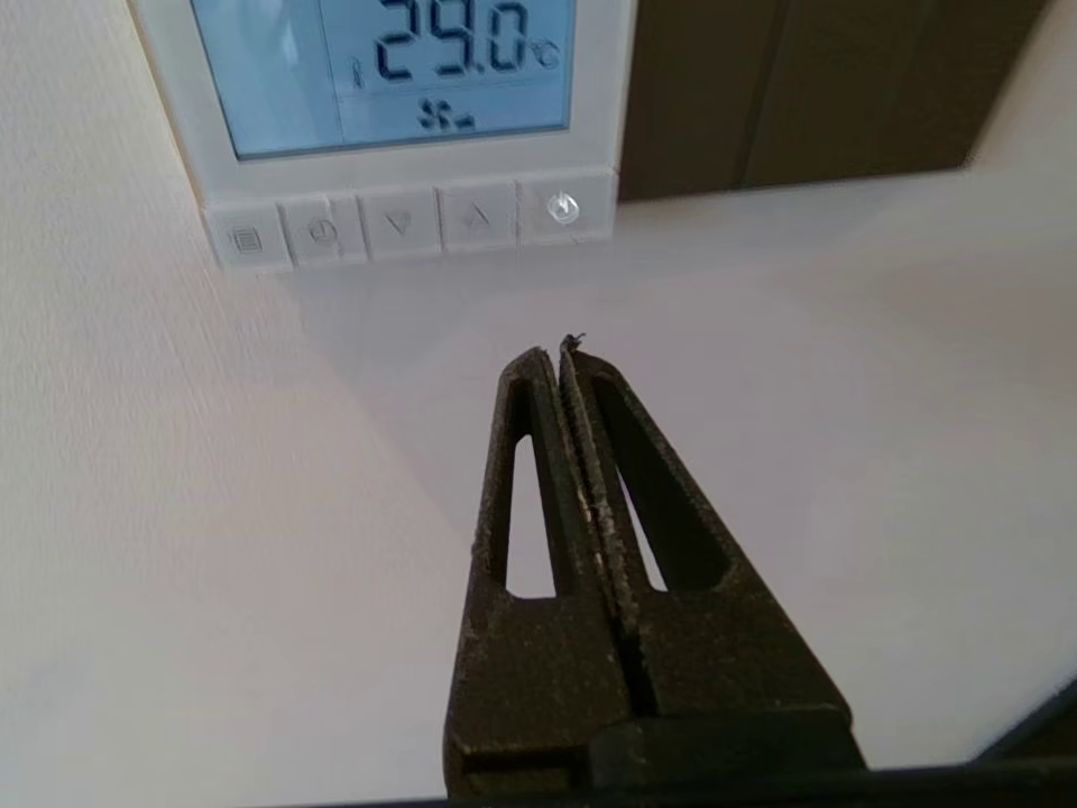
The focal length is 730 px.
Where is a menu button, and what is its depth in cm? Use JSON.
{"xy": [247, 239], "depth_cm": 15.9}
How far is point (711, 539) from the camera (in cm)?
9.0
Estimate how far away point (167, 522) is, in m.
0.242
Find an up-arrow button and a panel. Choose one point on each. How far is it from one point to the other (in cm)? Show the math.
Up-arrow button: at (476, 217), depth: about 16.2 cm
Panel: at (395, 156), depth: about 15.1 cm
Gap in the image plane: about 2.0 cm
Depth gap = 16.2 - 15.1 = 1.1 cm
Total distance = sqrt(gap in the image plane^2 + depth gap^2) = sqrt(2.0^2 + 1.1^2) = 2.3 cm
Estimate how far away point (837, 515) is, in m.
0.281
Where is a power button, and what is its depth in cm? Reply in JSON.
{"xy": [563, 208], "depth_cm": 16.2}
